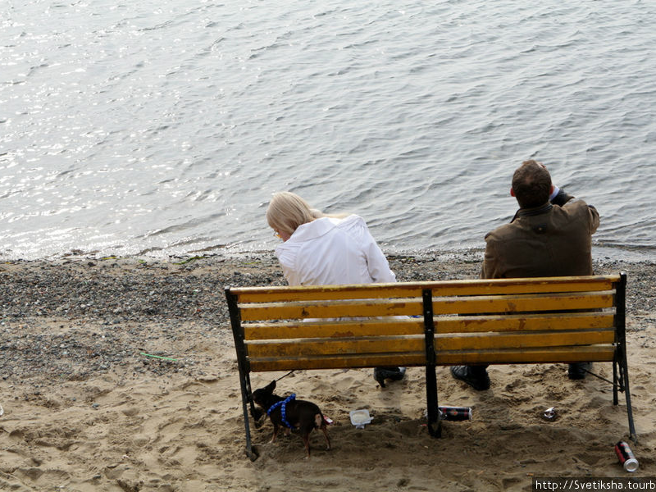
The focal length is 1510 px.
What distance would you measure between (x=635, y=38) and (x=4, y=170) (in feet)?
50.8

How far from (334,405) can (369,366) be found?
1.35 m

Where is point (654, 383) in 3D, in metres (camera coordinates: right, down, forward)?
(2.16, 0.91, 9.97)

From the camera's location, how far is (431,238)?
69.6ft

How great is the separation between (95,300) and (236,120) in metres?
16.3

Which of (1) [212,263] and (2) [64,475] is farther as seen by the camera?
(1) [212,263]

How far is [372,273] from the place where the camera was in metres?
9.46

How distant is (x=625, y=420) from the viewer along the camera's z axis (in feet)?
29.5

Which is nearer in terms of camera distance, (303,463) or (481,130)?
(303,463)

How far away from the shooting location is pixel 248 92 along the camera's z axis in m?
34.0

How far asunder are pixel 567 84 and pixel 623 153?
6.18m

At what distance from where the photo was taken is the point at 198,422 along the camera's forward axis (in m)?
9.67

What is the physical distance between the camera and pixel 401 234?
2155 cm

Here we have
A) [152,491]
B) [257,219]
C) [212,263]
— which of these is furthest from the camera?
[257,219]

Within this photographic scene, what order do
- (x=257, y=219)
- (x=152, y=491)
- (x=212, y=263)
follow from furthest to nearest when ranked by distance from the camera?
(x=257, y=219)
(x=212, y=263)
(x=152, y=491)

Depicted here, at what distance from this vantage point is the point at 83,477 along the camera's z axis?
27.6 feet

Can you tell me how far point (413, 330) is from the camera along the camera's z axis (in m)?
8.49

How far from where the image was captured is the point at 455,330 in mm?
8431

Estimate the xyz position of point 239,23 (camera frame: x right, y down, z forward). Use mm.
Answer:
(-2574, -6440, 43619)

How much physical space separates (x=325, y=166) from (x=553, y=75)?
7827 mm

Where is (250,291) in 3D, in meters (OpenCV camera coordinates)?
(-0.43, 0.25, 8.35)

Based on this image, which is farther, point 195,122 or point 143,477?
point 195,122

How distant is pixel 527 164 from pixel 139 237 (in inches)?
553
